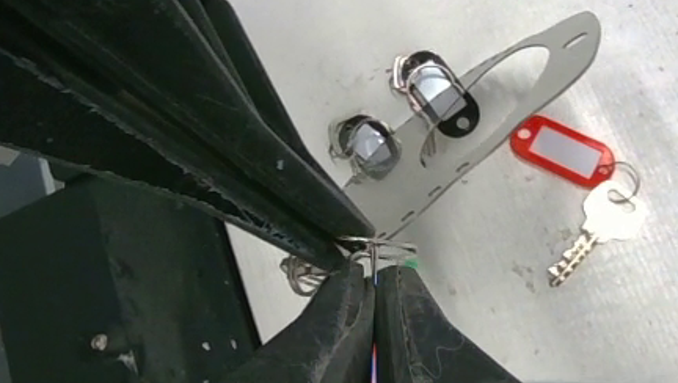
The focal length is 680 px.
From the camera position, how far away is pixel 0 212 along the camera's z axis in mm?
394

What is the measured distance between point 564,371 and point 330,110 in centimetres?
16.6

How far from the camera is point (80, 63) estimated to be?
0.415ft

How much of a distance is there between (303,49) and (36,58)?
24.3cm

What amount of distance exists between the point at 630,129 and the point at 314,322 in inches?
9.46

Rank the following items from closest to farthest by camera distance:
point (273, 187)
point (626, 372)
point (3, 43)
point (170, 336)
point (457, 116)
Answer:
point (3, 43), point (273, 187), point (626, 372), point (457, 116), point (170, 336)

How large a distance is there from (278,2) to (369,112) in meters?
0.083

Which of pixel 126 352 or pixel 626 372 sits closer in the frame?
pixel 626 372

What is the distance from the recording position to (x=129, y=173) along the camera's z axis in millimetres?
134

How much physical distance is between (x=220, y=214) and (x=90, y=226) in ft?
0.823

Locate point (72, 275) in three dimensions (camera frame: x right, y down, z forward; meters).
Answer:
(-0.139, 0.044, 0.369)

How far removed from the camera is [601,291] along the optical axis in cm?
28.8

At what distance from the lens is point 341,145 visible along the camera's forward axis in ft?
1.111

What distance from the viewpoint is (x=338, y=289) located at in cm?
12.1

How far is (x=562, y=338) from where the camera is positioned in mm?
289

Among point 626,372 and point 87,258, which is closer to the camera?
point 626,372

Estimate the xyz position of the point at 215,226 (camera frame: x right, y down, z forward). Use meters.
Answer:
(-0.062, 0.018, 0.352)

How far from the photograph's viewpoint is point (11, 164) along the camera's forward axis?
399 millimetres

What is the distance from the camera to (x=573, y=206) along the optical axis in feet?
0.980

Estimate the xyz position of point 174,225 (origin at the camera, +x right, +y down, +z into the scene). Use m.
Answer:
(-0.084, 0.017, 0.358)

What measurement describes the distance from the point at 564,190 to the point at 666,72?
0.232 ft

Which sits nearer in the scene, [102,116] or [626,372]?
[102,116]

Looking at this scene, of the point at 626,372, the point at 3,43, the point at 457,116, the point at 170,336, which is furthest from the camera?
the point at 170,336
